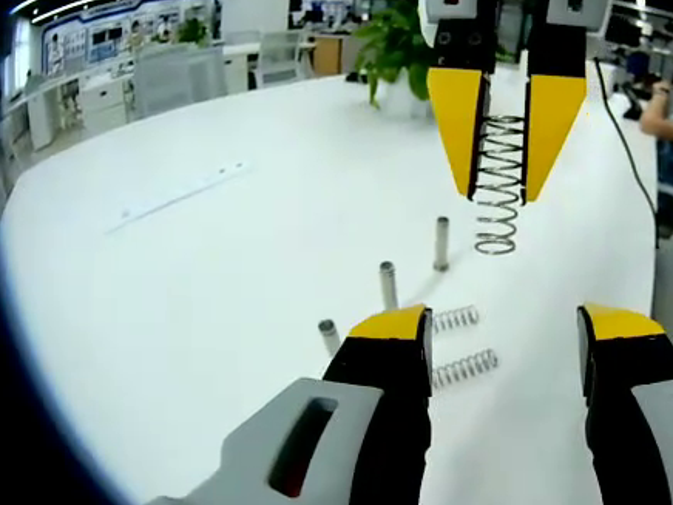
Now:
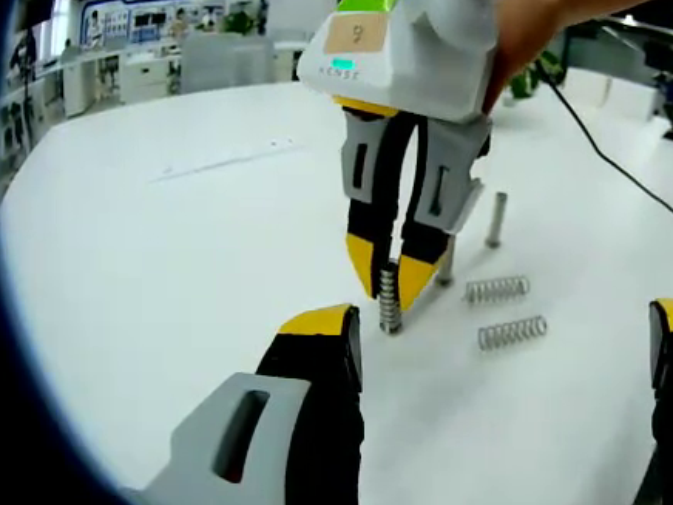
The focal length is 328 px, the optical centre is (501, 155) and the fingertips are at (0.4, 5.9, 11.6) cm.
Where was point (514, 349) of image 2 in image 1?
[465, 386]
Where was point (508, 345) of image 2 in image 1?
[458, 383]
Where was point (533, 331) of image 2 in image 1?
[482, 367]
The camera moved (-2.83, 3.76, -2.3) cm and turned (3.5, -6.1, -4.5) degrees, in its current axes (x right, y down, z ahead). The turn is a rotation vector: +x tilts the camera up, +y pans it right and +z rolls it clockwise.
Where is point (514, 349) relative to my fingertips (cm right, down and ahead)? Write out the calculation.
Same point in image 1: (465, 386)
Lens distortion: too large to triangulate
Depth by eye ≈ 21.1 cm
Right of the camera ≈ 1.0 cm
Down from the camera ≈ 14.2 cm
Offset = (right, down, depth) - fingertips = (1.0, 14.2, 21.1) - (0.4, 5.9, 11.6) = (0.6, 8.3, 9.5) cm
Would closing now pinch that exact spot? no
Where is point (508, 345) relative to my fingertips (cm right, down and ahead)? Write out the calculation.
Same point in image 1: (458, 383)
Lens distortion: too large to triangulate
Depth by eye ≈ 21.3 cm
Right of the camera ≈ 0.6 cm
Down from the camera ≈ 14.0 cm
Offset = (right, down, depth) - fingertips = (0.6, 14.0, 21.3) - (0.4, 5.9, 11.6) = (0.2, 8.1, 9.7) cm
Would closing now pinch that exact spot? no
